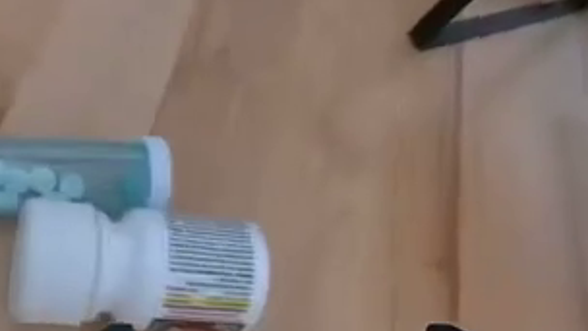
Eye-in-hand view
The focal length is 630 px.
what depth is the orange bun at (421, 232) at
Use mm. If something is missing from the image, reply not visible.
not visible

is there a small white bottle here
Yep

